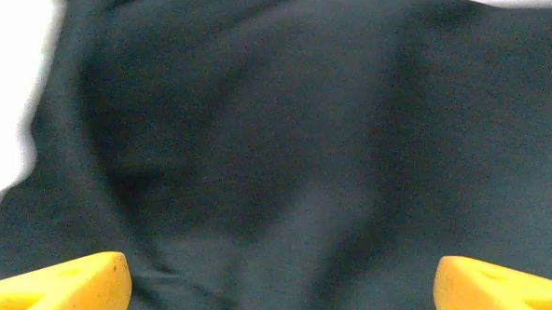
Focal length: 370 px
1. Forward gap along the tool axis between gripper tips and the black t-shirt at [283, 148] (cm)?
10.1cm
